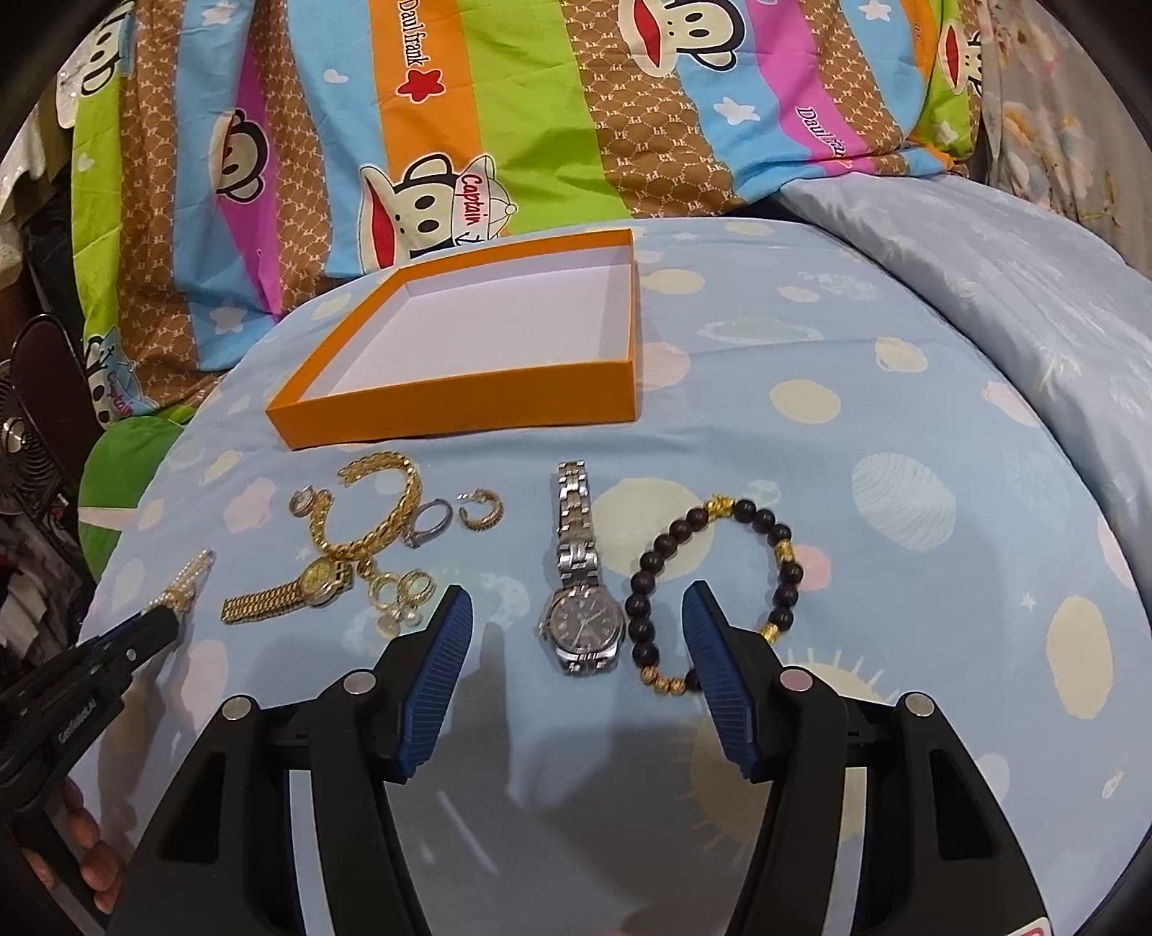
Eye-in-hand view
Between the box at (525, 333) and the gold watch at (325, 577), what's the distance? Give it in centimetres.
I'd say 18.6 cm.
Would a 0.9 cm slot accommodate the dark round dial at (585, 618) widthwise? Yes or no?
no
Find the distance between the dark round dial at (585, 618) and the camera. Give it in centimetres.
Its depth is about 13.4 cm.
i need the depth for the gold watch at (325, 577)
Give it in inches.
6.4 in.
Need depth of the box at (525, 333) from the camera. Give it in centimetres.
Somewhere near 26.9 cm.
